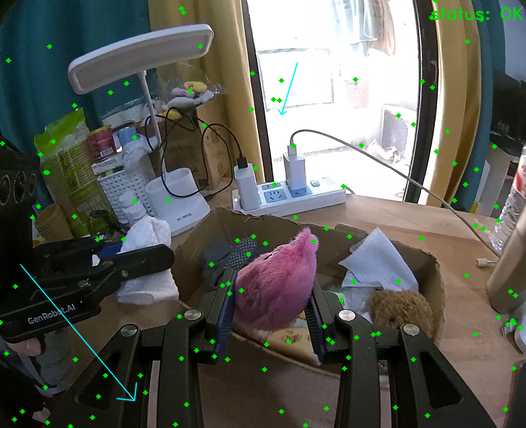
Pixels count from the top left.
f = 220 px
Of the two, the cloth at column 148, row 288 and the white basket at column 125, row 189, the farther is the white basket.
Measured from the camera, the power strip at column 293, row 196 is 34.6 cm away.
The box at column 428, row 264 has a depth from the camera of 16.3 cm.
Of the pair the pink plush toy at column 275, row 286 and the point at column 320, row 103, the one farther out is the point at column 320, row 103.
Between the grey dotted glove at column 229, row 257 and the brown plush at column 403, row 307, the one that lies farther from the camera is the grey dotted glove.
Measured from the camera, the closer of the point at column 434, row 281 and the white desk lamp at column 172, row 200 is the point at column 434, row 281.
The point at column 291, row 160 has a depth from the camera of 33.5 cm.
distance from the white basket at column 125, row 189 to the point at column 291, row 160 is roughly 30.7 cm
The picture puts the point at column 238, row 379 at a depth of 16.7 cm.
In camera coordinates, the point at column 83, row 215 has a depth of 34.5 cm.
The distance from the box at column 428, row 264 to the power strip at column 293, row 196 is 22.7 cm.
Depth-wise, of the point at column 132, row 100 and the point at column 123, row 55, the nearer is the point at column 123, row 55.
